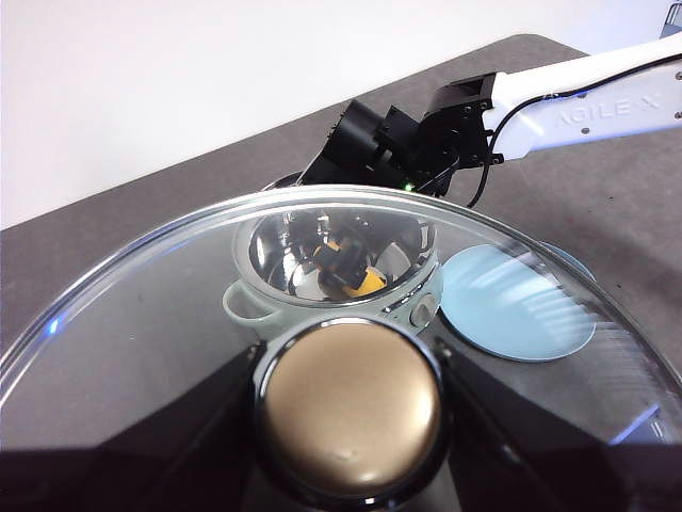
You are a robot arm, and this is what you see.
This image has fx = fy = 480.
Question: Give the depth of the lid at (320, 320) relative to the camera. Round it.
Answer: 4in

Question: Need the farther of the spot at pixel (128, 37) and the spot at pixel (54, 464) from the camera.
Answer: The spot at pixel (128, 37)

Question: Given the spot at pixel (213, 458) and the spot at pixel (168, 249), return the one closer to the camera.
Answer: The spot at pixel (213, 458)

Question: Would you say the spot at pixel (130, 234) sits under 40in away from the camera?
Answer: Yep

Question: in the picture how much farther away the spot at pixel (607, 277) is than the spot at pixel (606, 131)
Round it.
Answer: 9in

